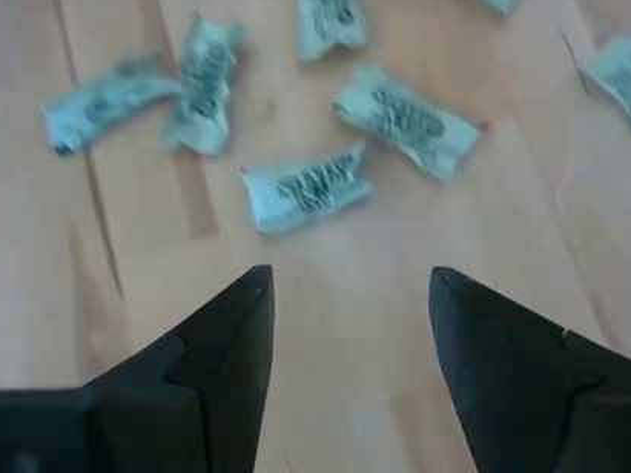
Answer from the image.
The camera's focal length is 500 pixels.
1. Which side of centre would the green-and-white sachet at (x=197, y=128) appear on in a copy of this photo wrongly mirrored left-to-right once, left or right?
right
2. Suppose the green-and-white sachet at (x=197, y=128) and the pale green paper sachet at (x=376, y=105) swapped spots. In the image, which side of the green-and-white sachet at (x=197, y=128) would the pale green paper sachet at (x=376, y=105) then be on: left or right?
left
